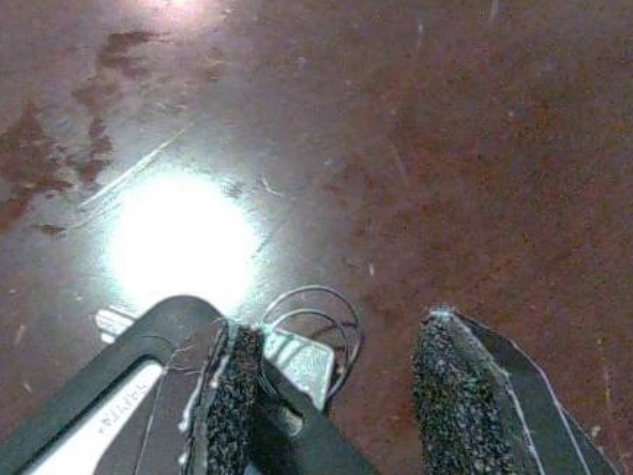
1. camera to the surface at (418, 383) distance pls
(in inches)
Approx. 4.1 inches
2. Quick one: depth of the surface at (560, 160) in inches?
Approx. 6.6 inches
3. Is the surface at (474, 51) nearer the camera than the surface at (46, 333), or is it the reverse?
The surface at (46, 333)
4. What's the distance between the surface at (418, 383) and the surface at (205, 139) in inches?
Approx. 3.7 inches
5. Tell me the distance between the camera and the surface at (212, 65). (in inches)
Approx. 7.1 inches
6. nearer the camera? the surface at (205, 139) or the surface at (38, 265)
The surface at (38, 265)
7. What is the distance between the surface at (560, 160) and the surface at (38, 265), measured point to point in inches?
Approx. 5.5 inches
